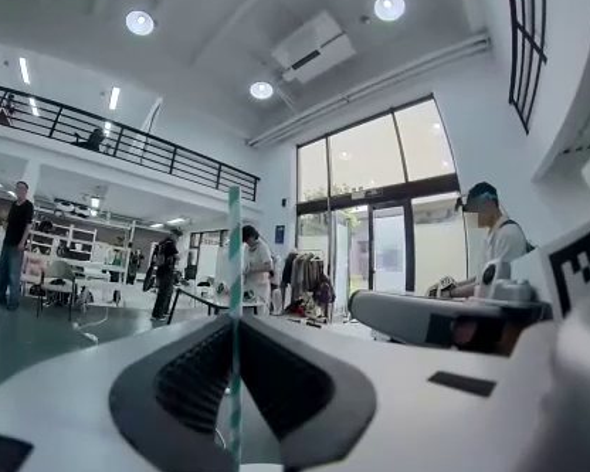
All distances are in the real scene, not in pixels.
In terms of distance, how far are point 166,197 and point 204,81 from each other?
348.3 centimetres

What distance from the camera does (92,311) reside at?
2.575 m

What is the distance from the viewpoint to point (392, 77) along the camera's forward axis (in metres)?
3.590

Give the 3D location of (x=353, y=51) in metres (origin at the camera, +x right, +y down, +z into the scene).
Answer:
(1.375, -3.483, 3.383)

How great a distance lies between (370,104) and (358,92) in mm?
472

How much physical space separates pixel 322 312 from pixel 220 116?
5482 millimetres

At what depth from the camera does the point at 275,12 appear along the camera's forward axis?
119.07 inches

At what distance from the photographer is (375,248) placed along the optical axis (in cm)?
427.2

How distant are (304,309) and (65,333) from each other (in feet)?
13.214

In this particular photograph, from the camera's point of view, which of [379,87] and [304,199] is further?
[304,199]

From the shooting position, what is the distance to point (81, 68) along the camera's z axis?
7.237ft

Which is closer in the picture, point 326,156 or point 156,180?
point 156,180

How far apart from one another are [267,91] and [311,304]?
463.7 centimetres

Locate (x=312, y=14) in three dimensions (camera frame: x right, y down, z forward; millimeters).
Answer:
(690, -4407, 3134)

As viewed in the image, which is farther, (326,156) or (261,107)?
(261,107)

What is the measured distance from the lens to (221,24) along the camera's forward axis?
3.174 meters

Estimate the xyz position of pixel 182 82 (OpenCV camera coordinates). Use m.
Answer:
(-2.663, -3.902, 4.042)

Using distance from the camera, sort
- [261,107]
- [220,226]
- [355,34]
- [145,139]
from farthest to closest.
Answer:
[220,226] → [261,107] → [145,139] → [355,34]

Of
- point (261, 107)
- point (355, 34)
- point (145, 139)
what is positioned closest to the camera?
point (355, 34)

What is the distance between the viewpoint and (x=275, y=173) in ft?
18.455

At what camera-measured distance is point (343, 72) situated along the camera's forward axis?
13.924ft

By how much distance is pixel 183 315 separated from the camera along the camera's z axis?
12.304ft

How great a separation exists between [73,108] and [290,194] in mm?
5243
